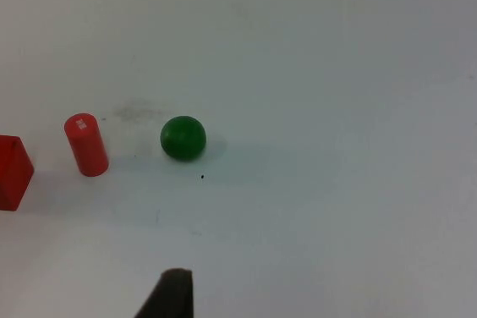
Query: What does the red cylinder measure across?
[A] 1 centimetre [B] 3 centimetres
Result: [B]
Query: Checking: how far is the red cylinder from my camera right now?
[A] 47 centimetres [B] 32 centimetres
Result: [A]
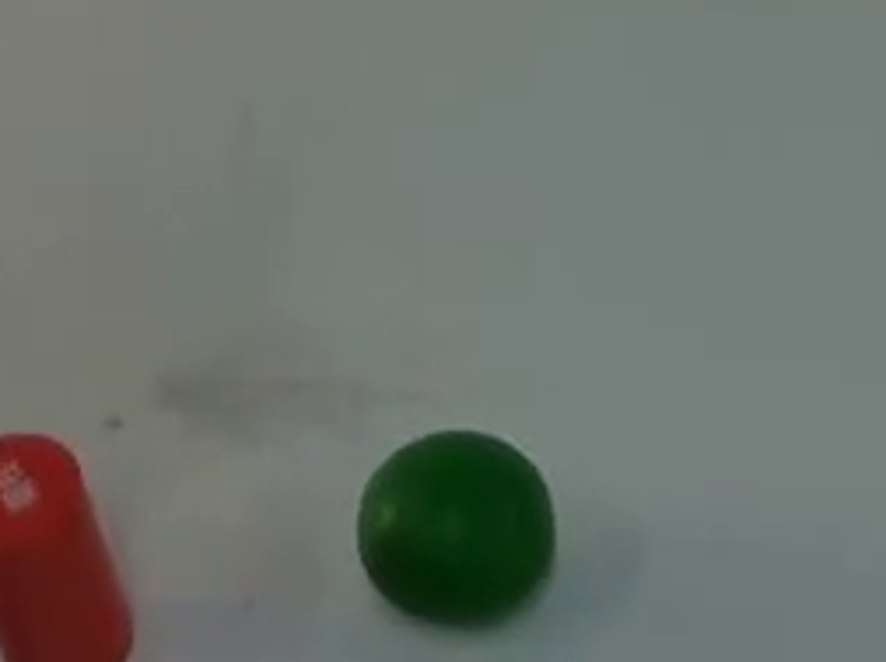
Query: What does the ball measure across?
[A] 4 centimetres [B] 9 centimetres [C] 19 centimetres [D] 41 centimetres
Result: [A]
Query: Checking: how far is the cylinder from my camera right now?
[A] 21 centimetres [B] 44 centimetres
Result: [B]
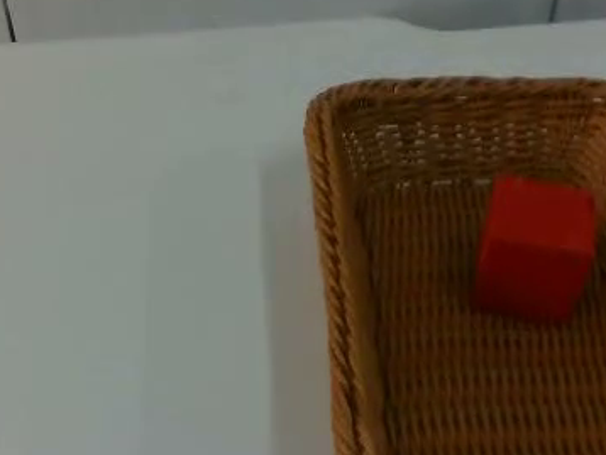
Query: What does the cube measure across?
[A] 19 centimetres [B] 3 centimetres [C] 10 centimetres [D] 5 centimetres
Result: [D]
Query: Checking: how far is the cube from my camera right now?
[A] 29 centimetres [B] 50 centimetres [C] 147 centimetres [D] 85 centimetres
Result: [B]
